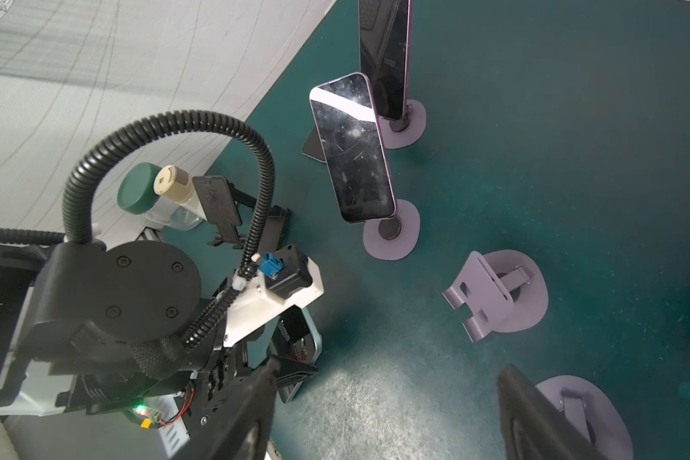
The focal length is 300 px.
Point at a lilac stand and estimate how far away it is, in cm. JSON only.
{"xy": [389, 250], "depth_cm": 39.7}
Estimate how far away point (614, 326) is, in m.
0.284
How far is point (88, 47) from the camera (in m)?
0.447
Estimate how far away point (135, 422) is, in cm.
43.1
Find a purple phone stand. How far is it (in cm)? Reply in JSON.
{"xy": [497, 294], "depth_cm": 25.7}
